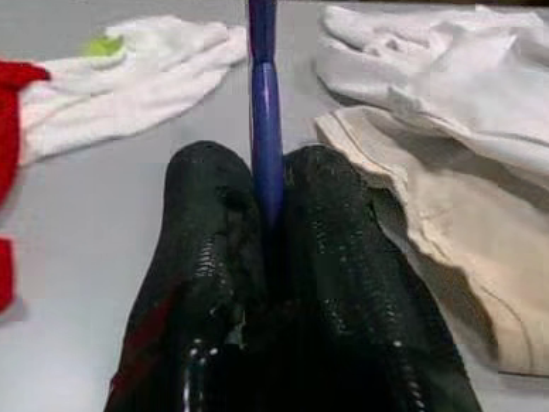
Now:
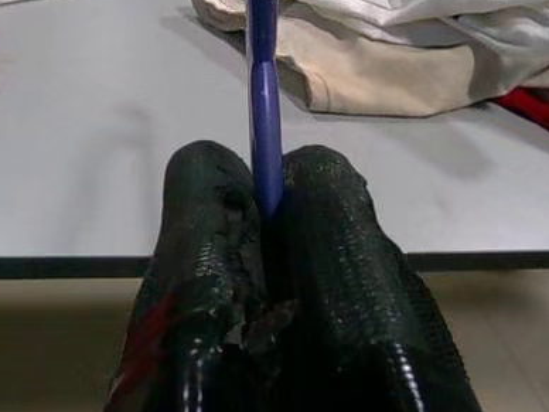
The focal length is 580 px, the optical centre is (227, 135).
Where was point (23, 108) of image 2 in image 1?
[49, 353]
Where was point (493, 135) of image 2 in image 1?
out of view
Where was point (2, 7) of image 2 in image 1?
[79, 153]
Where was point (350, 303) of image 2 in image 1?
on the gripper
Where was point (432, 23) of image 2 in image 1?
out of view
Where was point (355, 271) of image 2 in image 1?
on the gripper
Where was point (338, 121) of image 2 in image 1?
out of view
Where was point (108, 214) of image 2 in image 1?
out of view
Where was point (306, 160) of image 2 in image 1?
on the gripper
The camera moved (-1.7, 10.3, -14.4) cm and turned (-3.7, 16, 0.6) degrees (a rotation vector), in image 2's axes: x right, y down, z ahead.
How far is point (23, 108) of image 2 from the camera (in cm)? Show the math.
Same point in image 1: (49, 353)
Lens distortion: small
Corrected for the turn = (49, 353) rotated by (3.7, -16, -0.6) degrees = (-141, 341)
Parallax in y = 341 - 108 = 233 px
Pixels from centre = 341 - 135 = 206 px
Depth = (focal length * move down - pixels from centre * move ahead) / parallax = (580 * 10.3 - 206 * (-14.4)) / 233 = (5974 - (-2966.4)) / 233 = 8940.4 / 233 = 38.4 cm
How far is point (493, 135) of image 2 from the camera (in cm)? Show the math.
Same point in image 1: out of view, so can't triangulate
Depth by eye ~ 43.5 cm
